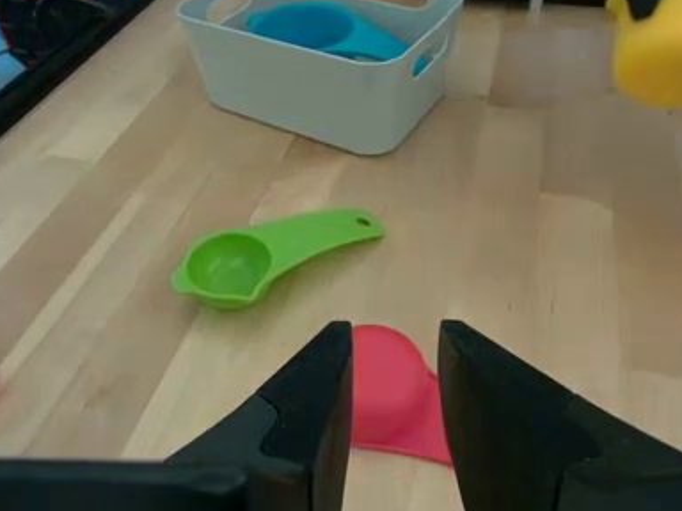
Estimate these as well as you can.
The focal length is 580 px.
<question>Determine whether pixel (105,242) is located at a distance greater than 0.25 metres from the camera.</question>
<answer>Yep</answer>
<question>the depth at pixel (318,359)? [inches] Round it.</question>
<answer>Approx. 3 inches</answer>
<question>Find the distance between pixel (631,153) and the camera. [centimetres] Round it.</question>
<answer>Approx. 42 centimetres</answer>
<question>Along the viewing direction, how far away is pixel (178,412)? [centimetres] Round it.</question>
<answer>Approx. 30 centimetres</answer>
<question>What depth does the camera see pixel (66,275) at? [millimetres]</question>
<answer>Approx. 363 millimetres</answer>
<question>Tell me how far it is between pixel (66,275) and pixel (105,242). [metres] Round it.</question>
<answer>Approx. 0.03 metres</answer>
